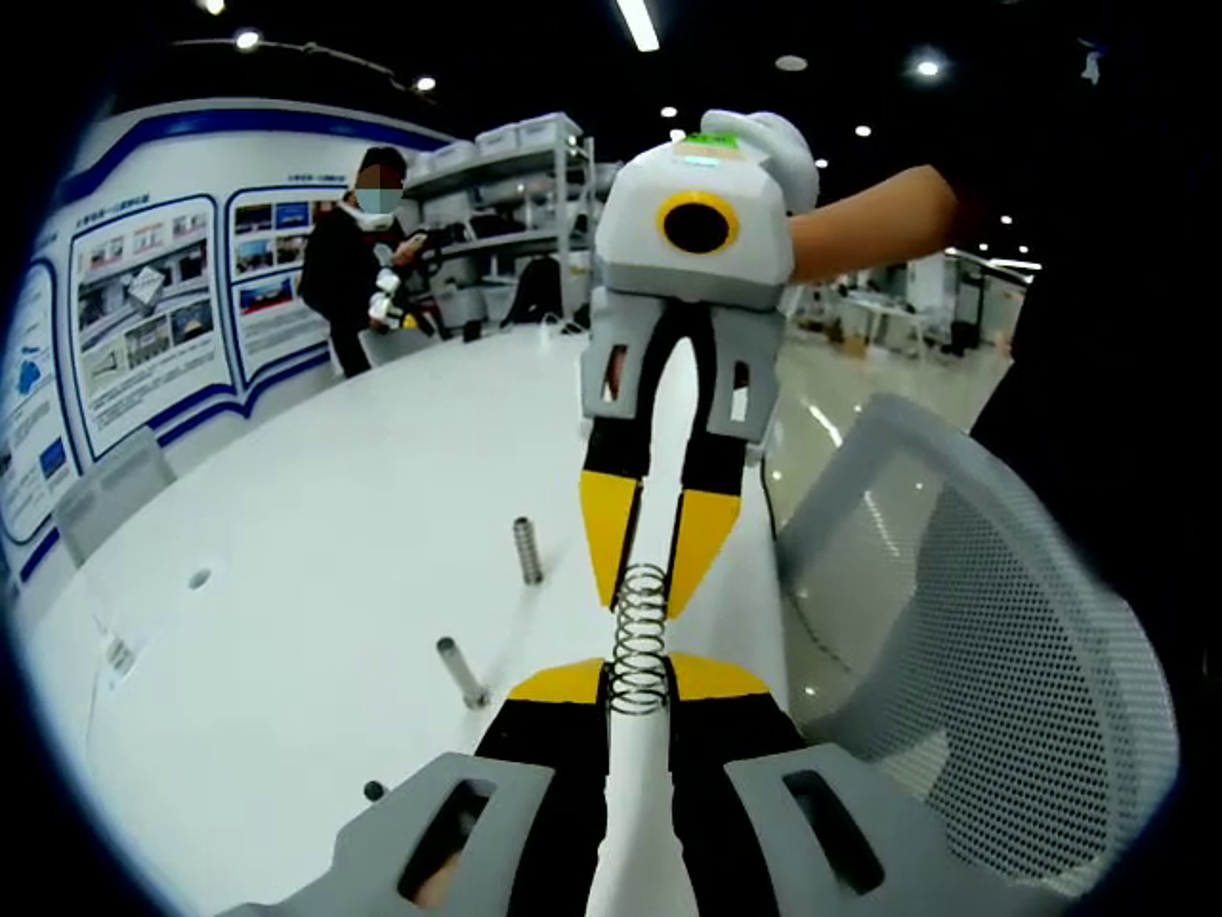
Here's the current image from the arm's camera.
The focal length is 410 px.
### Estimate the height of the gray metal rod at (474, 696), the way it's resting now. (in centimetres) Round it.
6

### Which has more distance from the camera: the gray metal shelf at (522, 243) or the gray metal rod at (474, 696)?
gray metal shelf

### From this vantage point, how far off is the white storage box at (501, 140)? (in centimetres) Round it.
179

